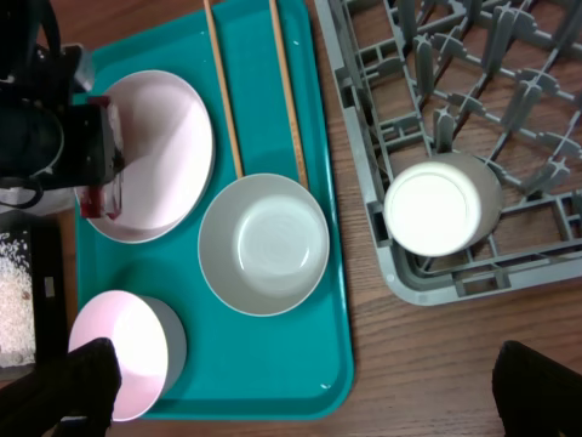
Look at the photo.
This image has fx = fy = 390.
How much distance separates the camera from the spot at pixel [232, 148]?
About 39.4cm
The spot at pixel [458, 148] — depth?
About 32.4cm
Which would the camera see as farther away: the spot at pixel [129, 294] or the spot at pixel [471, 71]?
The spot at pixel [129, 294]
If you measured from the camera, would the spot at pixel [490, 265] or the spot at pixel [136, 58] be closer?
The spot at pixel [490, 265]
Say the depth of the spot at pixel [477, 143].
About 32.0cm
